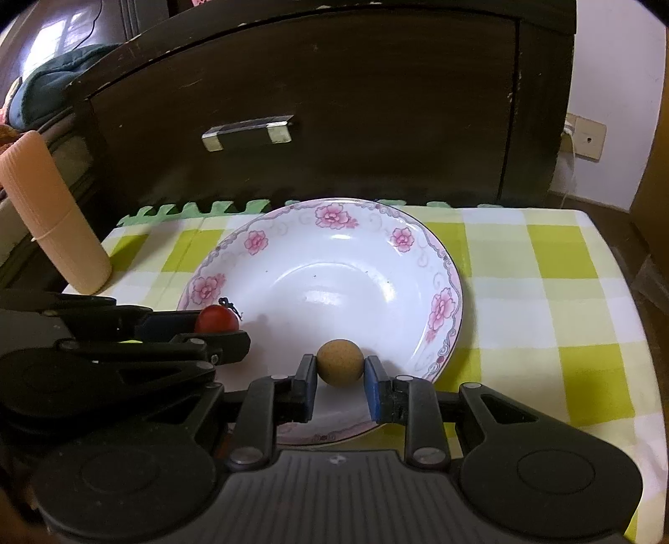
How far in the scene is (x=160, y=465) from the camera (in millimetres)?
47

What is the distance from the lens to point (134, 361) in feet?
0.303

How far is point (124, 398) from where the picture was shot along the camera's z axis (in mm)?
70

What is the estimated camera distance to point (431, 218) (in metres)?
0.253

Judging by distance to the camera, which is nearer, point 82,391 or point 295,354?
point 82,391

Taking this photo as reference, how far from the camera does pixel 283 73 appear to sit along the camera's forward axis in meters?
0.210

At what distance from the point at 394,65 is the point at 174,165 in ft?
0.856

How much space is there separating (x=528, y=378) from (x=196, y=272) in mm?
241

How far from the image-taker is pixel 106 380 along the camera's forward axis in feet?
0.242

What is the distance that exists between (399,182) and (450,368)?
0.173 m

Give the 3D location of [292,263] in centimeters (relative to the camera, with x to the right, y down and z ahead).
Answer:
(-3.5, -2.2, 23.9)

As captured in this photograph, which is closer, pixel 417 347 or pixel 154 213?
pixel 417 347

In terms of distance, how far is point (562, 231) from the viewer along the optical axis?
21.6cm

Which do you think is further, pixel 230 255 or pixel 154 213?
pixel 154 213

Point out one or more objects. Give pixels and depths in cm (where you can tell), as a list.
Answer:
- round tan fruit (340, 362): 13.9 cm
- ribbed peach cylinder (50, 218)
- yellow-and-white checked tablecloth (556, 268): 19.9 cm
- metal handle (247, 131): 24.1 cm
- tomato (216, 319): 17.4 cm

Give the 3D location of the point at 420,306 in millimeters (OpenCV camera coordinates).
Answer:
(51, 9, 186)

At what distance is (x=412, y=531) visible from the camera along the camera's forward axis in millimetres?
37

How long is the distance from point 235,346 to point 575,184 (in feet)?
2.541
